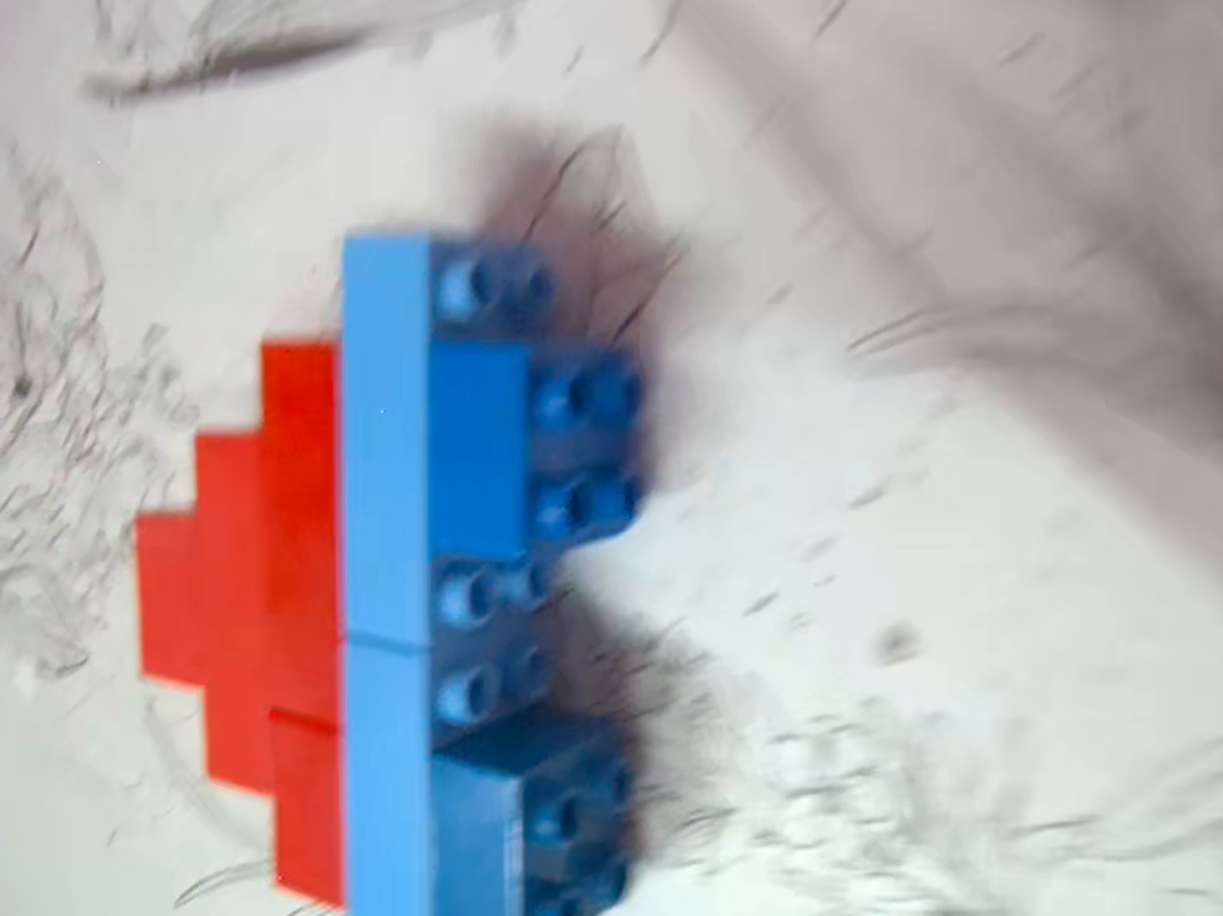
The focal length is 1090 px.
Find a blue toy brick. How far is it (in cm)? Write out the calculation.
Position in the image: (533, 784)
Edges: (433, 848), (622, 844)
Size in the image = √((622 - 433)² + (848 - 844)²) = 189 px
Real size ≈ 3.3 cm
Distance = focal length · real size / size in the image = 1090 · 3.3 / 189 = 19.0 cm
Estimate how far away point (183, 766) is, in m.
0.266
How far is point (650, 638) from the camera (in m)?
0.195
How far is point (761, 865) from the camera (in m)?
0.187
